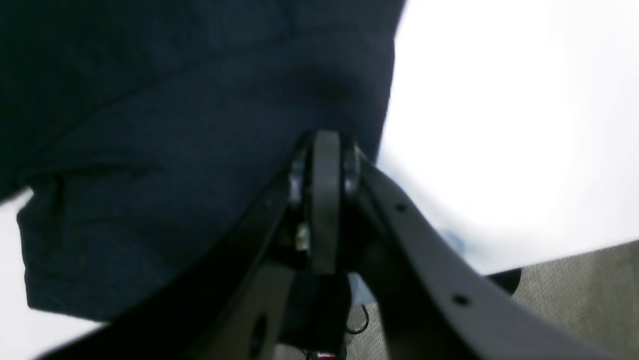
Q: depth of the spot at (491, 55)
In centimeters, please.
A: 13.9 cm
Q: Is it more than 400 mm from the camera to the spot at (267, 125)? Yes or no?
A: No
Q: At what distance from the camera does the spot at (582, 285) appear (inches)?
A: 30.6 in
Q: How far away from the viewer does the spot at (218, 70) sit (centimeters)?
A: 15.3 cm
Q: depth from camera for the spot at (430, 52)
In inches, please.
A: 5.6 in
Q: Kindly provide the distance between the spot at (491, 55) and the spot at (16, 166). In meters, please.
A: 0.241 m
